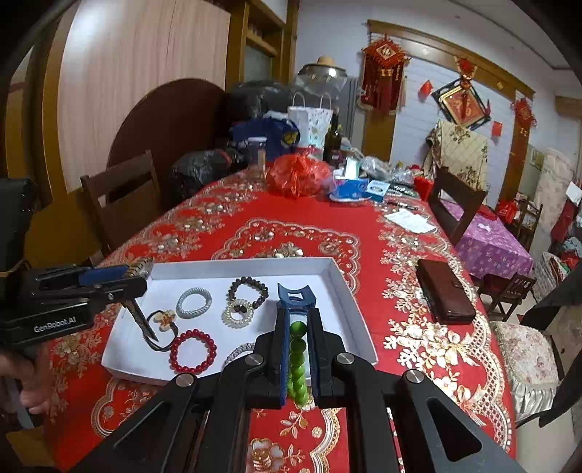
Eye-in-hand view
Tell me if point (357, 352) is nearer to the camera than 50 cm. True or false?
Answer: True
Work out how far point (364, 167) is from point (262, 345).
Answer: ~1020 mm
